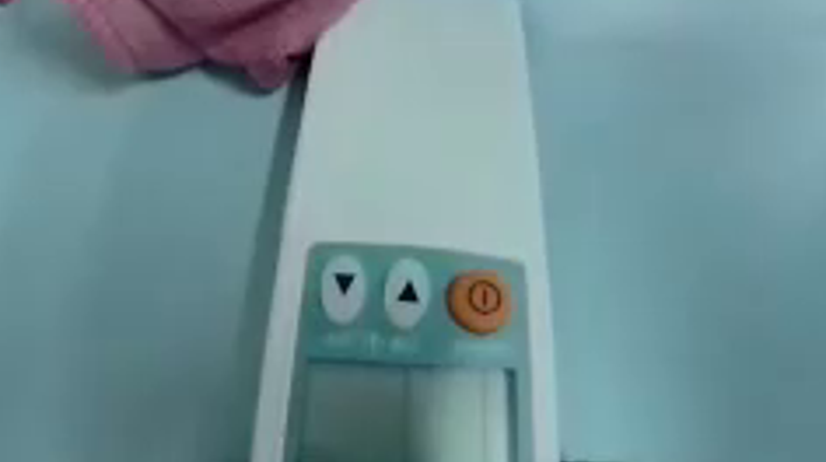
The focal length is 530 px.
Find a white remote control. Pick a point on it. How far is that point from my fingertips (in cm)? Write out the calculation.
Where the fingertips would meet: at (434, 454), depth ~ 11.0 cm
White remote control: at (404, 250), depth ~ 10.2 cm
Ahead = object depth - fingertip depth = 10.2 - 11.0 = -0.8 cm
Right of the fingertips ~ -0.7 cm
Down from the fingertips ~ -4.6 cm
Total distance = sqrt(ahead**2 + right**2 + down**2) = sqrt((-0.8)**2 + (-0.7)**2 + (-4.6)**2) = 4.7 cm
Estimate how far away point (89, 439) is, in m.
0.094
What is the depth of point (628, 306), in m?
0.121
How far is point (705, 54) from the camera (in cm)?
16.8
